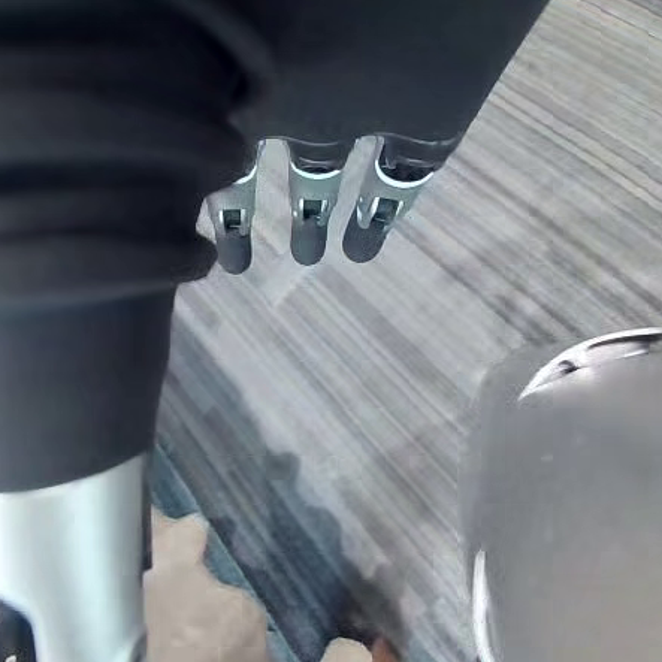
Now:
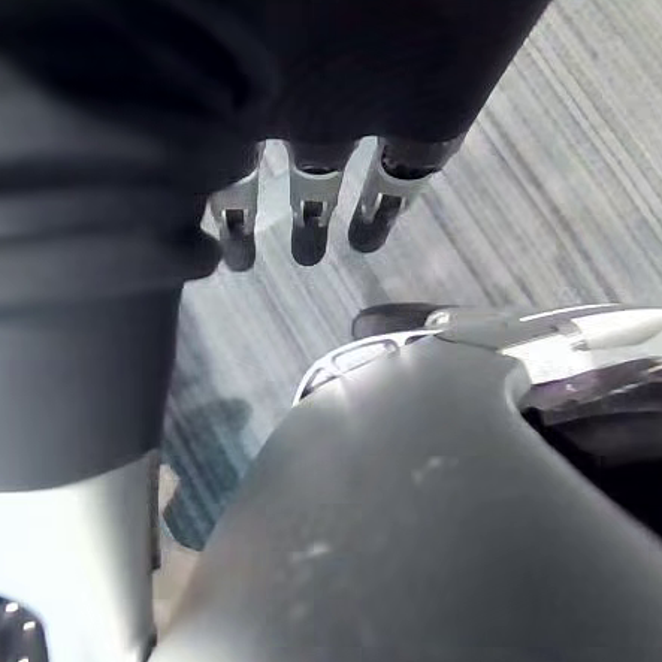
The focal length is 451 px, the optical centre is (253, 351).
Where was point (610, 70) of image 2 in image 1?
[542, 78]
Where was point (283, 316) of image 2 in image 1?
[302, 370]
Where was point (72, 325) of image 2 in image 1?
on the gripper
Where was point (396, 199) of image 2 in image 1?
on the gripper
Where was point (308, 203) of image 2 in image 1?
on the gripper
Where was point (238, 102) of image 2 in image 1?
on the gripper
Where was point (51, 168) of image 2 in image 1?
on the gripper
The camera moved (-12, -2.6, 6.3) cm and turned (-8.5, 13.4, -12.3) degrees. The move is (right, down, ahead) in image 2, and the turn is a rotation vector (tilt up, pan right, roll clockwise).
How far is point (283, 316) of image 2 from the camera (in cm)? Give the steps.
In image 1: (302, 370)
Lens distortion: small
With the camera's turn undone = (302, 370) rotated by (8.5, -13.4, 12.3) degrees = (199, 302)
Parallax in x = 199 - 283 = -84 px
Pixels from centre = 199 - 253 = -54 px
Depth = (focal length * move right - pixels from centre * move ahead) / parallax = (451 * (-12) - (-54) * 6.3) / (-84) = (-5412 - (-340.2)) / (-84) = -5071.8 / (-84) = 60.4 cm
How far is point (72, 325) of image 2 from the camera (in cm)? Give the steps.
In image 1: it moves with the camera, so can't triangulate
Depth ~ 4.5 cm
